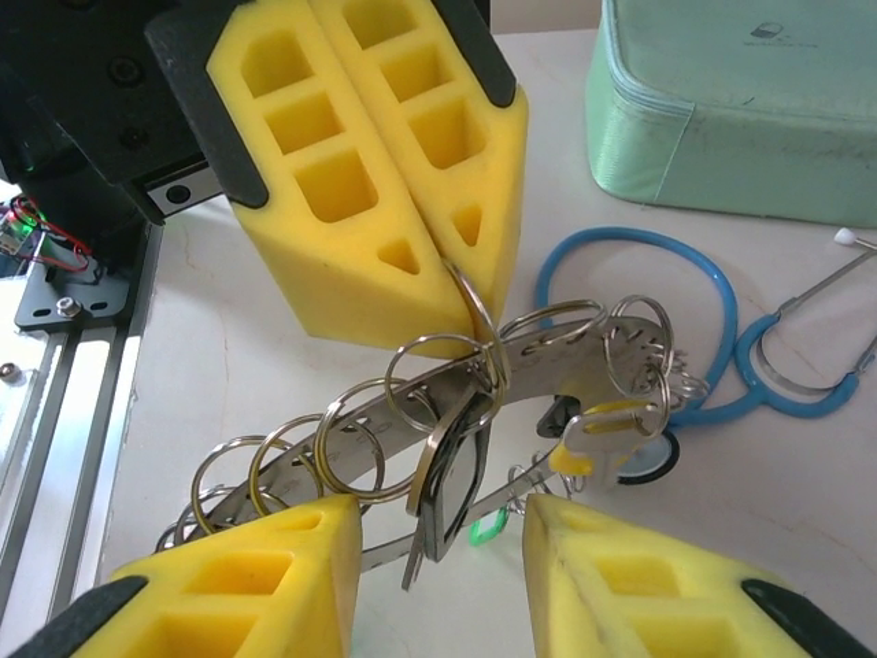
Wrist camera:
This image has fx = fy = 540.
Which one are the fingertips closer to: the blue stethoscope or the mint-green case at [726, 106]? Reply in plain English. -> Closest is the blue stethoscope.
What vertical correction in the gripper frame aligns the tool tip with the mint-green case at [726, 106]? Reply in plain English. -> Go 0.045 m up.
